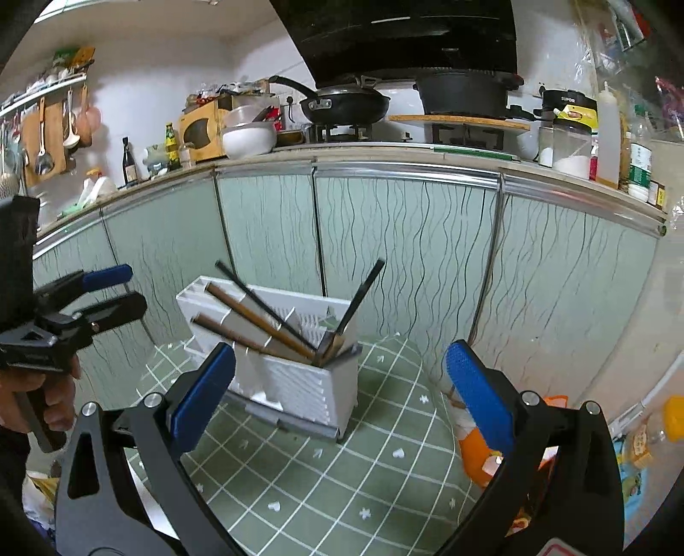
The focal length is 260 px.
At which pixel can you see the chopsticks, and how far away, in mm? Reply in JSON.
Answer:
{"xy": [259, 320], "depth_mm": 254}

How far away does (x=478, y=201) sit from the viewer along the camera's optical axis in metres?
0.462

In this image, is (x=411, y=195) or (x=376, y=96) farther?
(x=376, y=96)

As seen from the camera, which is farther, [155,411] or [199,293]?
[199,293]

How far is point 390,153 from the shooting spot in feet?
1.717

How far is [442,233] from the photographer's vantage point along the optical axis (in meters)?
0.537

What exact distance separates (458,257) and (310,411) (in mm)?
440

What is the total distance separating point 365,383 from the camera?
1.303 ft

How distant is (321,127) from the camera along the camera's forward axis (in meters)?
0.903

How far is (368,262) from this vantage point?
676 mm

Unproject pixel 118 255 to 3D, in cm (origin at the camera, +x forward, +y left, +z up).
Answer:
(59.1, 67.6, 5.3)

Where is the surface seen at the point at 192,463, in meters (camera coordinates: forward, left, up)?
(0.257, 0.210, -0.272)

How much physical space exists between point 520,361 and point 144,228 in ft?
3.786

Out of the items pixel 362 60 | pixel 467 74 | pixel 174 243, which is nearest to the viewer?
pixel 467 74

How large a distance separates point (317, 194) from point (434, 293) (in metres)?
0.386

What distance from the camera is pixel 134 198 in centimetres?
59.9

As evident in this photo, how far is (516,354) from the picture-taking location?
1.751 feet

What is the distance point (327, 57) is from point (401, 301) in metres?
1.044
